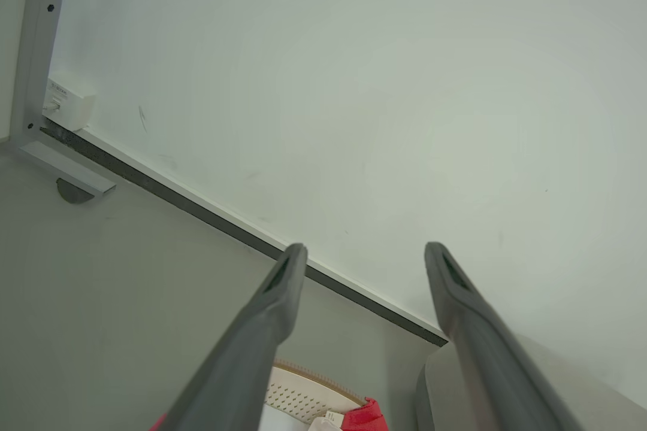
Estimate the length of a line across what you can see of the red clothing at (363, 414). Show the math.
Actual span ≈ 6.5 cm
Endpoints: (344, 414), (382, 414)
Span in the image = 382 − 344 = 38 px
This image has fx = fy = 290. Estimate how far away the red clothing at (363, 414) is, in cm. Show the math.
Distance from the camera = focal length × actual span / span in the image = 290 × 6.5 / 38 = 49.6 cm
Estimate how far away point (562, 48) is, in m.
0.55
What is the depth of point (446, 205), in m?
0.74
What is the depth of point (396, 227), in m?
0.77
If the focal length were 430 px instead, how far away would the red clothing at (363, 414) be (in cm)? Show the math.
Distance from the camera = focal length × actual span / span in the image = 430 × 6.5 / 38 = 73.6 cm
